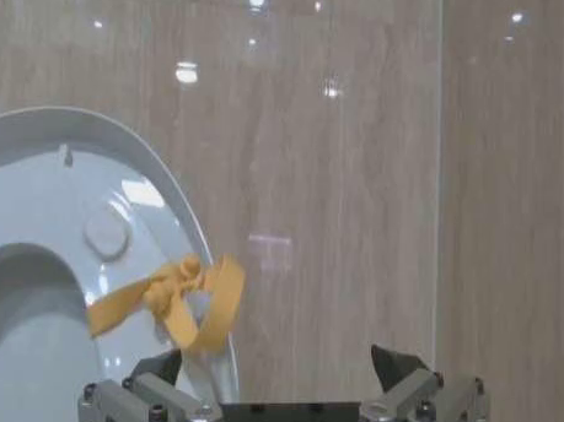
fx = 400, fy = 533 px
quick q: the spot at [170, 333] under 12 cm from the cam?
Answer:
No
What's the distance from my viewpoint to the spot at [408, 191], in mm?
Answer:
Around 619 mm
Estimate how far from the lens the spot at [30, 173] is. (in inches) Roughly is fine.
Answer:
Around 13 in
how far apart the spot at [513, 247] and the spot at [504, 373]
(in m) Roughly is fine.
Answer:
Around 0.12 m
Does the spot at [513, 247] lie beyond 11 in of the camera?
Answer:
Yes
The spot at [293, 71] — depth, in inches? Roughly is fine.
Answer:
Around 25 in
